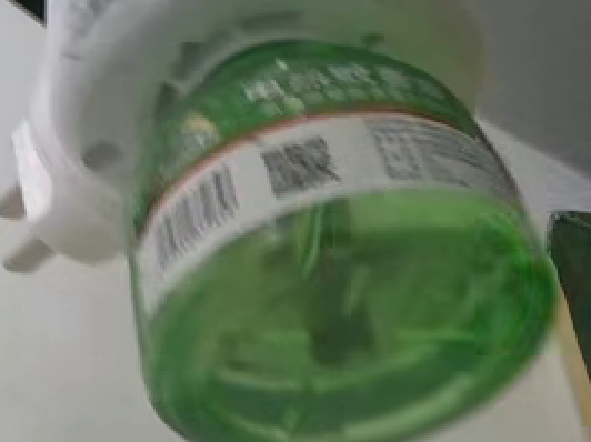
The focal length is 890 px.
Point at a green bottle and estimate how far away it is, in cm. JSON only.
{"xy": [303, 227], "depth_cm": 8.9}
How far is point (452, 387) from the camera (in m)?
0.11
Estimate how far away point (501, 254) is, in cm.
9.6
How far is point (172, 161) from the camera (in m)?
0.10
